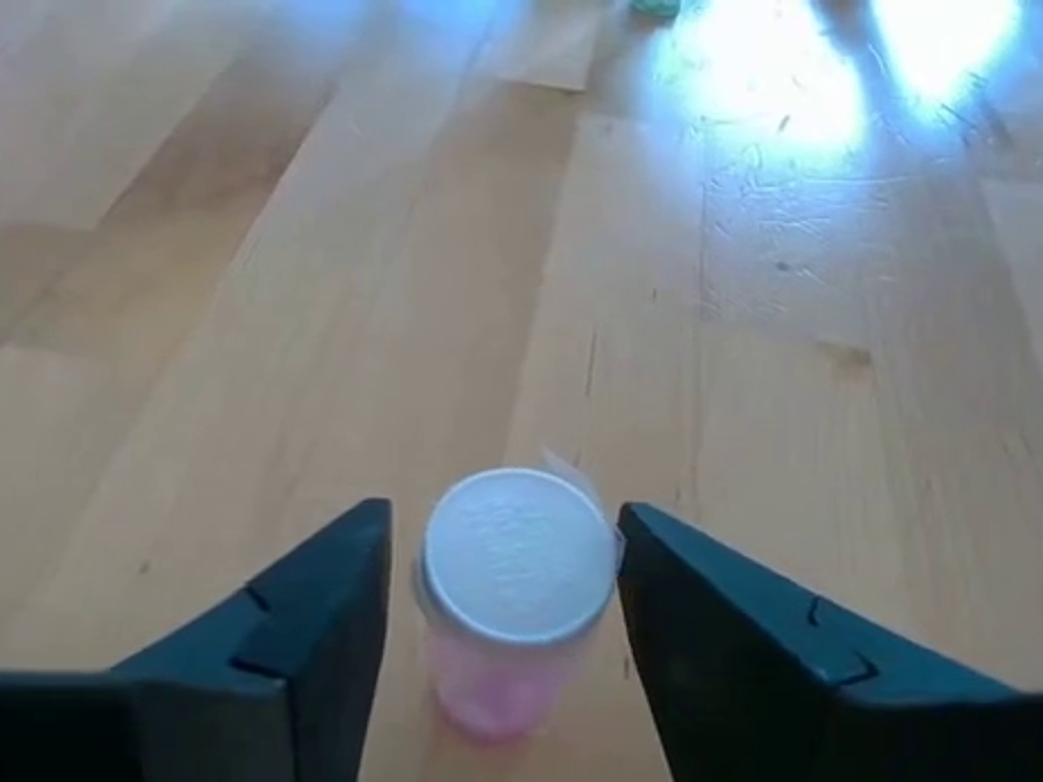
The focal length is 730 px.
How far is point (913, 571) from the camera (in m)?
0.163
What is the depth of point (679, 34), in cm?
31.6
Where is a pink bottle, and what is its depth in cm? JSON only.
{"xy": [516, 564], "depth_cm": 9.5}
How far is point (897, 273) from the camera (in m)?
0.224
